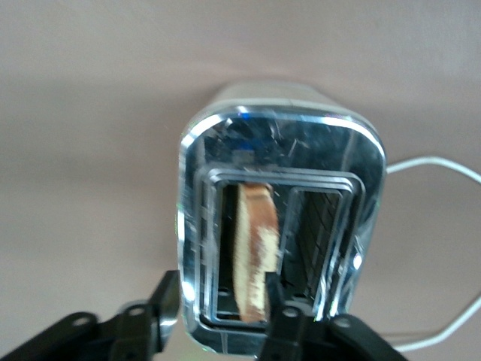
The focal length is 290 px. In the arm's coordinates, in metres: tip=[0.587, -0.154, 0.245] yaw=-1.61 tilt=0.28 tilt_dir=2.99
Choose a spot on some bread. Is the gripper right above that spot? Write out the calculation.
Bread: pixel (256, 240)
Spot straight below the gripper: (230, 223)
Error right in the image ≈ 0.020 m
Error up in the image ≈ 0.012 m, ignoring height (the point only appears below the landing spot because of the viewpoint)
Image right, in the arm's axes = (cos(yaw), sin(yaw)) = (cos(-1.61), sin(-1.61)) = (-0.039, -0.999)
Image up, in the arm's axes = (-sin(yaw), cos(yaw)) = (0.999, -0.039)
Move = error right × image right + error up × image up = 0.020 × (-0.039, -0.999) + 0.012 × (0.999, -0.039) = (0.011, -0.020) m
New position = tip + move = (0.587, -0.154) + (0.011, -0.020) = (0.598, -0.174) m
Distance to move = √(0.011² + (-0.020)²) = 0.023 m
Lined up (within 0.02 m)? 0.023 ≥ 0.02, so no
